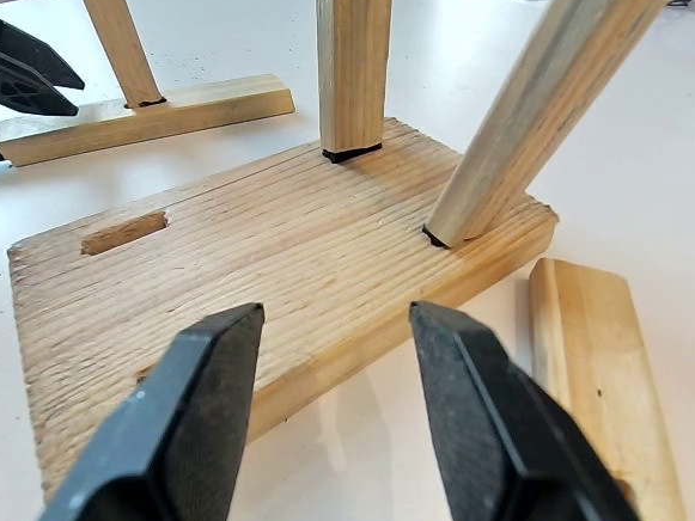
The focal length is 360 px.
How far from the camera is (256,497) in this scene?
0.12 m

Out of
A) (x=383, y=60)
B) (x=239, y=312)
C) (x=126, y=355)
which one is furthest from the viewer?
(x=383, y=60)

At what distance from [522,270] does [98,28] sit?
0.29 metres

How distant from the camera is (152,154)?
0.27 meters

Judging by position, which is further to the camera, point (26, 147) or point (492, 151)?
point (26, 147)

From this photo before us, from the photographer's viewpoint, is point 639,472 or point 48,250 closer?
point 639,472

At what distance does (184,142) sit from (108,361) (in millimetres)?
203

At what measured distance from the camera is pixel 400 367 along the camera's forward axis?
0.485 feet

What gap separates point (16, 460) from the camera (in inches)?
4.85

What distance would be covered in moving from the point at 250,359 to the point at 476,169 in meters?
0.10

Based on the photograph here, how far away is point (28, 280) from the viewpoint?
14.8 cm

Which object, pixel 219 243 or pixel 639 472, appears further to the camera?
pixel 219 243

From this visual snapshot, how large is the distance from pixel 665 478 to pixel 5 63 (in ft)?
1.22

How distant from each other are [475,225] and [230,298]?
10.3 centimetres

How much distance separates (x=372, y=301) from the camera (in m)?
0.14

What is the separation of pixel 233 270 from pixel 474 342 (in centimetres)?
10.9

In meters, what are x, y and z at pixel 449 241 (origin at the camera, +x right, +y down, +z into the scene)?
(0.044, -0.008, 0.157)

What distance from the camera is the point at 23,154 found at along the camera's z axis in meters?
0.26

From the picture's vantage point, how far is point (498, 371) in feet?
0.21

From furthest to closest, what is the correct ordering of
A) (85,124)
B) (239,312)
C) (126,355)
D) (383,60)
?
1. (85,124)
2. (383,60)
3. (126,355)
4. (239,312)

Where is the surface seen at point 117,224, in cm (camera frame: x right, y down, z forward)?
(-10.6, -1.7, 17.2)

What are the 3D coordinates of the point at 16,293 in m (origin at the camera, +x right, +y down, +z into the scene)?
(-0.130, 0.013, 0.143)

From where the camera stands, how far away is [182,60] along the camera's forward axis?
386mm
